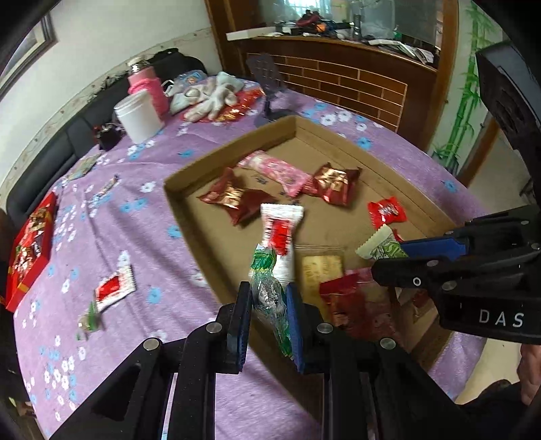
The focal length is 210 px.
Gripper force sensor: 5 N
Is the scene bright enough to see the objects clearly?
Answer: Yes, it is well lit.
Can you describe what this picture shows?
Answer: A black gripper holds a small wrapped item above a brown tray of assorted wrapped sweets on a table with a patterned cloth.
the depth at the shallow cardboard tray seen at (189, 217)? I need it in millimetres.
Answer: approximately 231 millimeters
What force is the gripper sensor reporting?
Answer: The gripper sensor reports a force of 5 N.
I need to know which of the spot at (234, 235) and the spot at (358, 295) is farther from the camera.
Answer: the spot at (234, 235)
